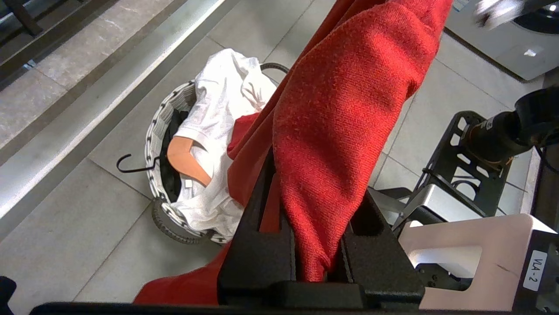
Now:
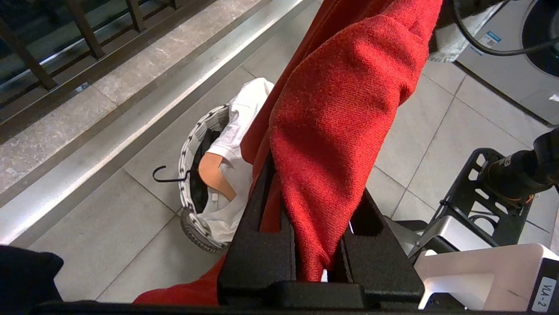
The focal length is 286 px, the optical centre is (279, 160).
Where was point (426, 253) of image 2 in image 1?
[411, 225]
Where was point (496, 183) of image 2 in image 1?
[477, 147]
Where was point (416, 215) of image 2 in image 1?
[398, 182]
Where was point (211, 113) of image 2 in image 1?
[176, 92]
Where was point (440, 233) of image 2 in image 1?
[424, 203]
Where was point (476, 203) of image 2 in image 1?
[458, 168]
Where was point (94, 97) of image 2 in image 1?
[39, 82]
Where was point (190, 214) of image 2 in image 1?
[163, 204]
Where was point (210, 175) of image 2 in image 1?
[181, 161]
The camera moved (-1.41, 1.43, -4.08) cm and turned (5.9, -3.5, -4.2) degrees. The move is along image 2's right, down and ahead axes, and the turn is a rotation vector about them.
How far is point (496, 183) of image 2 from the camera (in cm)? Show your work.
Same point in image 1: (477, 147)
Lens distortion: small
With the camera's turn undone = (477, 147) rotated by (-5.9, 3.5, 4.2) degrees = (504, 192)
Shift in y = 192 - 183 = 9 px, too small to triangulate
Estimated depth ≈ 60.6 cm
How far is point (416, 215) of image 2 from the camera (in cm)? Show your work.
Same point in image 1: (398, 182)
Lens distortion: small
With the camera's turn undone = (398, 182) rotated by (-5.9, 3.5, 4.2) degrees = (418, 223)
Shift in y = 223 - 215 = 8 px, too small to triangulate
Estimated depth ≈ 111.9 cm
